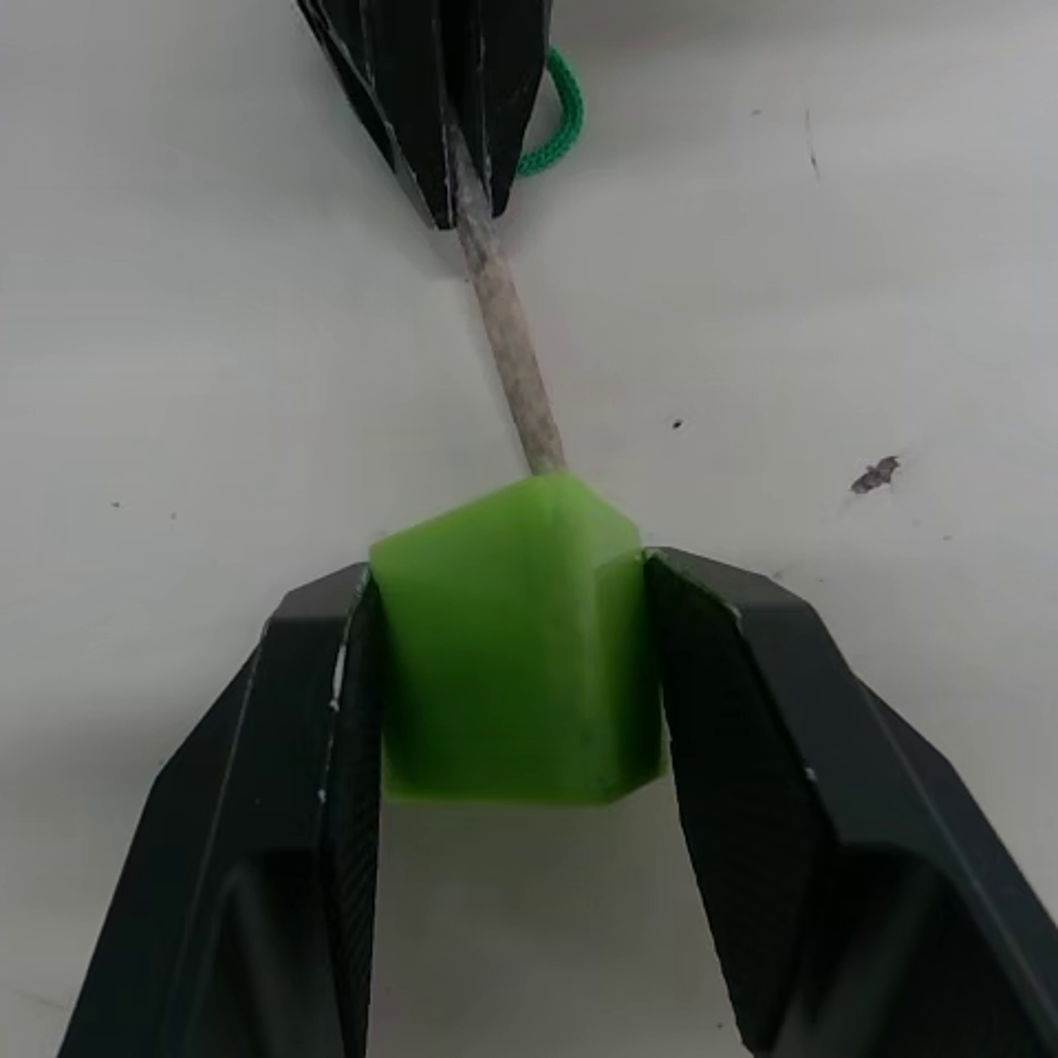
The green block measures one inch across.
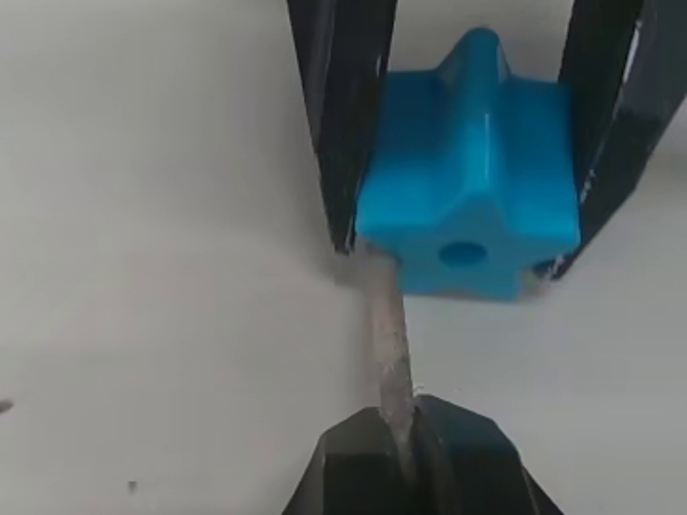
The blue star-shaped block measures one inch across.
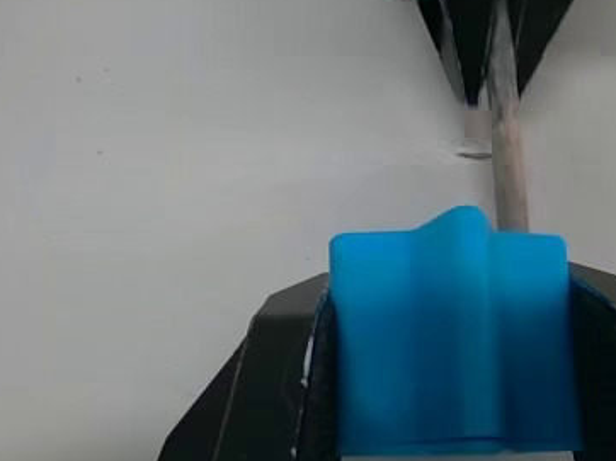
The blue block measures one inch across.
